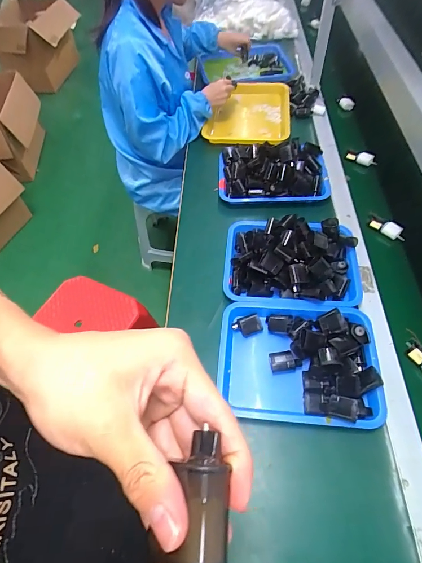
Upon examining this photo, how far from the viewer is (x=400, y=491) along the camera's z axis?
0.52m

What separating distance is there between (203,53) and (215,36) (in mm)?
76

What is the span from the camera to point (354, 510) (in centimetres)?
50.5

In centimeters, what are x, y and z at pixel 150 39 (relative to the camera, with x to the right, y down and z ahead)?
(-15.7, -63.0, 88.6)

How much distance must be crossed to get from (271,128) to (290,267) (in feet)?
2.03

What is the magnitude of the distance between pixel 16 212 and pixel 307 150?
5.310 feet

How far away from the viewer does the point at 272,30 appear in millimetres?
1408

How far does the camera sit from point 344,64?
1.12 meters

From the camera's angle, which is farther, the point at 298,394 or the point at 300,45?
the point at 300,45

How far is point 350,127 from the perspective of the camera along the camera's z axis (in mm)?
1150

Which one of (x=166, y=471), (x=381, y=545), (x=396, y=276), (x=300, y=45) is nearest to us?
(x=166, y=471)

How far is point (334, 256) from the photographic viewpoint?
2.383 ft

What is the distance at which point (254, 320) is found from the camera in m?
0.68

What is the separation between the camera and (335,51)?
1.11m

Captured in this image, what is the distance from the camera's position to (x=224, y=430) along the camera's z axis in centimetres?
16.5

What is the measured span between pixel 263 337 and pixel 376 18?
105.4cm

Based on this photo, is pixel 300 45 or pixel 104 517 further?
pixel 300 45

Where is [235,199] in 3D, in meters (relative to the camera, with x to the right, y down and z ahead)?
(0.064, -0.213, 0.883)

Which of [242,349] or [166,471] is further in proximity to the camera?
[242,349]

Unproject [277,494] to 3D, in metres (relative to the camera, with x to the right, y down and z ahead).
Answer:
(0.103, 0.328, 0.524)

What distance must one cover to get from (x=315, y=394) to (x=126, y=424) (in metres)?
0.51

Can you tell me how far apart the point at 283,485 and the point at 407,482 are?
7.56 inches

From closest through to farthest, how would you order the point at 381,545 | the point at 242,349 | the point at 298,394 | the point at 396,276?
1. the point at 381,545
2. the point at 298,394
3. the point at 242,349
4. the point at 396,276
